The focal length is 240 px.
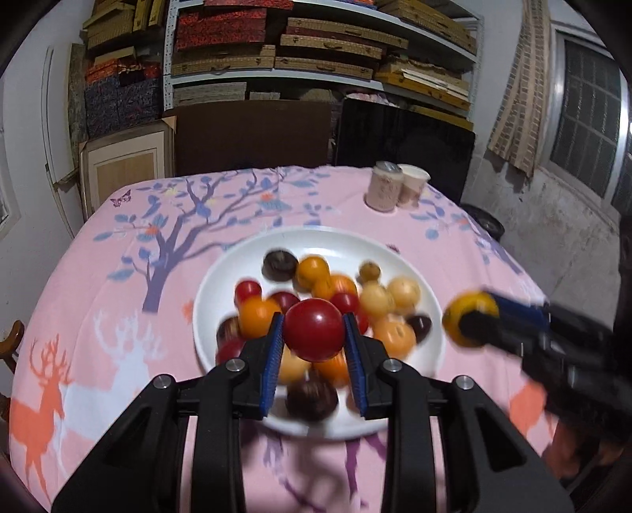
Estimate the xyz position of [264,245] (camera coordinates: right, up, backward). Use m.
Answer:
(-0.061, 0.018, -0.302)

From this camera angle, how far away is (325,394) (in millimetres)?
167

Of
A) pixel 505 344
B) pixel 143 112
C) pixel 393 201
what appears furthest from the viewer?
pixel 143 112

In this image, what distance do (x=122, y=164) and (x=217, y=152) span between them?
0.548 meters

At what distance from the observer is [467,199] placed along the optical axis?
153.1cm

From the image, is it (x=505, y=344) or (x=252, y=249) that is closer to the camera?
(x=505, y=344)

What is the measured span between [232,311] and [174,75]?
1303 mm

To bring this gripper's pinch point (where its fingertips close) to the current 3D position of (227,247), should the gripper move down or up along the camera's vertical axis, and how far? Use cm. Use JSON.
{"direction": "up", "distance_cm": 5.3}

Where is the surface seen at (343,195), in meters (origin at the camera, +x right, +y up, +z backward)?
(0.067, 0.138, -0.505)

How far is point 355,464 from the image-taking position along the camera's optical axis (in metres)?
0.145

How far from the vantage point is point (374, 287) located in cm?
24.2

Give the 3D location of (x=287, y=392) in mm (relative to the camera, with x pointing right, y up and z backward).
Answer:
(-20, -103, -169)

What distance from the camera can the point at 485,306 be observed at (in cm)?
10.9

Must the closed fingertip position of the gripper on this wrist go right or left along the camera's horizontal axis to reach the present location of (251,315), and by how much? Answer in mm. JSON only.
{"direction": "left", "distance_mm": 47}

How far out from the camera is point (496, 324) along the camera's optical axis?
0.092 m

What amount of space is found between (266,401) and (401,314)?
0.728ft

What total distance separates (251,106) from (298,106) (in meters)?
0.243

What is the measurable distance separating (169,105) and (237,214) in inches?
42.62

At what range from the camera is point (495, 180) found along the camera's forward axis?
1.240 meters

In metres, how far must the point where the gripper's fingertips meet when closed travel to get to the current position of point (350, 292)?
0.091

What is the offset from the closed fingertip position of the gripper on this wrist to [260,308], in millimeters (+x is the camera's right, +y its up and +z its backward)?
(-41, -3, -56)

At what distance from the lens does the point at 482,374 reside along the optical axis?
0.205m

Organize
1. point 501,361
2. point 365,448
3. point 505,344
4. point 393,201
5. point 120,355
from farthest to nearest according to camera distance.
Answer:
point 393,201 > point 501,361 > point 120,355 > point 365,448 > point 505,344

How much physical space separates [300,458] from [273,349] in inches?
5.32

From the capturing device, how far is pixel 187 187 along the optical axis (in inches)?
18.59

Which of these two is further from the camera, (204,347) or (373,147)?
(373,147)
